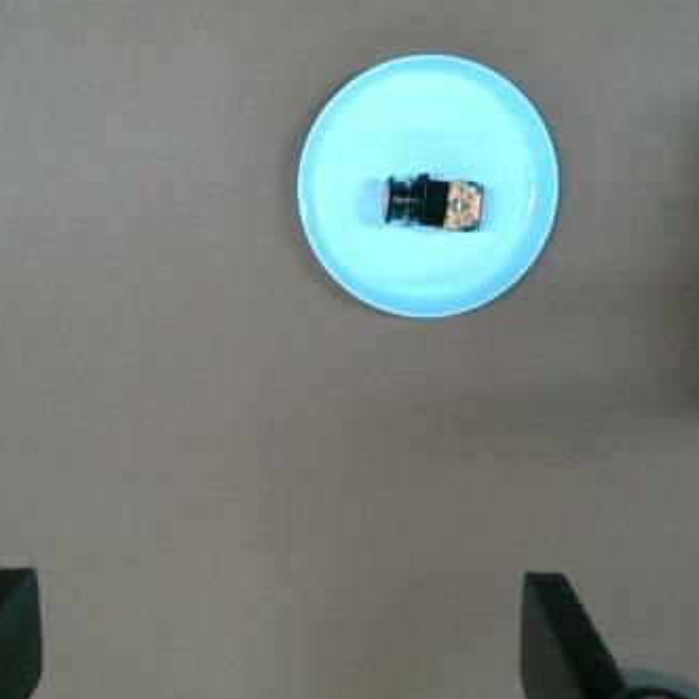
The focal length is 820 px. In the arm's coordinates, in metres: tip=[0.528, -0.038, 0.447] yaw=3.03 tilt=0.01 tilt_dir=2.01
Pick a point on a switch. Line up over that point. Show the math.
Switch: pixel (431, 203)
Spot straight below the gripper: (316, 334)
Gap right in the image ≈ 0.084 m
Gap up in the image ≈ 0.094 m
Image right, in the arm's axes = (cos(yaw), sin(yaw)) = (cos(3.03), sin(3.03)) = (-0.994, 0.111)
Image up, in the arm's axes = (-sin(yaw), cos(yaw)) = (-0.111, -0.994)
Move = gap right × image right + gap up × image up = 0.084 × (-0.994, 0.111) + 0.094 × (-0.111, -0.994) = (-0.094, -0.084) m
New position = tip + move = (0.528, -0.038) + (-0.094, -0.084) = (0.434, -0.122) m
Distance to move = √((-0.094)² + (-0.084)²) = 0.126 m
Lined up before moving (within 0.02 m)? 0.126 ≥ 0.02, so no
